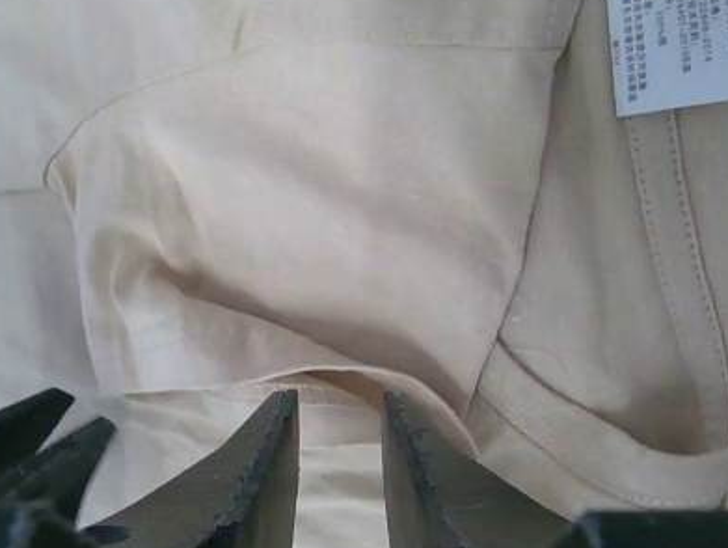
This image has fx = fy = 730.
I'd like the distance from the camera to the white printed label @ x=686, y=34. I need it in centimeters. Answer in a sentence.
The white printed label @ x=686, y=34 lies at roughly 17.7 centimeters from the camera.
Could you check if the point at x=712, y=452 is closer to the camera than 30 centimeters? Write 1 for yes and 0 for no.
1
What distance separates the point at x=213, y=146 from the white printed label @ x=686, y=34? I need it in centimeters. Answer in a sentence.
The direct distance between the point at x=213, y=146 and the white printed label @ x=686, y=34 works out to 15.7 centimeters.
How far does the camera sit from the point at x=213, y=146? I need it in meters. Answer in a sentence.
The point at x=213, y=146 appears at a camera distance of 0.262 meters.
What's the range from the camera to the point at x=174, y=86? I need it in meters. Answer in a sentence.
The distance between the lens and the point at x=174, y=86 is 0.265 meters.
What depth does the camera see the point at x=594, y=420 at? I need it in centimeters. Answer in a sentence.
The depth of the point at x=594, y=420 is 21.6 centimeters.
